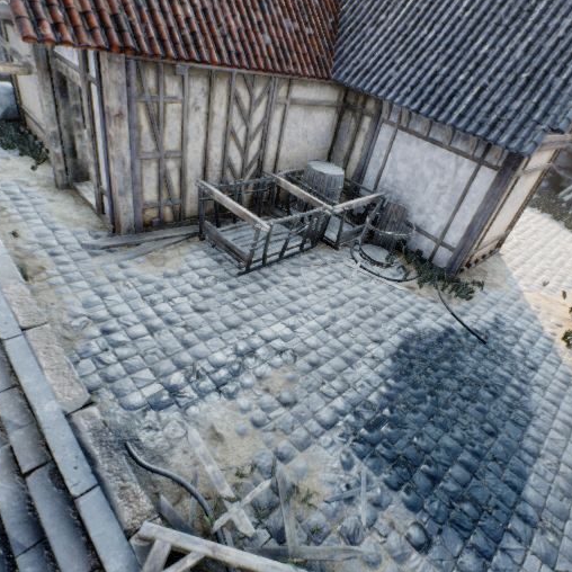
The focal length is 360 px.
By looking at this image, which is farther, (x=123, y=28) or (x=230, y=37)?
(x=230, y=37)

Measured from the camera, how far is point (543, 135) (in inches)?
208

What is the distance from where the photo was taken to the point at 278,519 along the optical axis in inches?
138

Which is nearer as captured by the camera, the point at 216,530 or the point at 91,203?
the point at 216,530

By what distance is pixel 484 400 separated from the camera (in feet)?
17.0

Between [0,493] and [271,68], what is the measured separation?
7026 millimetres

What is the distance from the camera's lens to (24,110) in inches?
346

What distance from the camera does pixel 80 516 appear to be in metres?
3.40

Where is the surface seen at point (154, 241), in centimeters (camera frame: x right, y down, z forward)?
(-236, -81, 670)

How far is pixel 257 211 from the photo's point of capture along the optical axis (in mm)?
8449

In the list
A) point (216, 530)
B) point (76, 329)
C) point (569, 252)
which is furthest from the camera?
point (569, 252)

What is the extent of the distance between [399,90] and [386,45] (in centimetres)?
121

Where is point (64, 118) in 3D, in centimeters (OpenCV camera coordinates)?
(-404, -308, 688)

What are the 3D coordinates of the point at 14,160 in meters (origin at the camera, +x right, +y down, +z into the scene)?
(-5.85, -2.72, 8.17)

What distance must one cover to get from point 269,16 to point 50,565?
8.37 m

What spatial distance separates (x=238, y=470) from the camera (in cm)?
373

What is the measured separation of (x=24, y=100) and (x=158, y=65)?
5.35 m

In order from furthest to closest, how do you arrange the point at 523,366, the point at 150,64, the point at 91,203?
the point at 91,203, the point at 523,366, the point at 150,64

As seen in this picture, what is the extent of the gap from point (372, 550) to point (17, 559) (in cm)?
314

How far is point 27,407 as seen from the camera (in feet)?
13.5

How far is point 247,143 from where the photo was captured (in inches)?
283

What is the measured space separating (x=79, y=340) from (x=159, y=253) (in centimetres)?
221
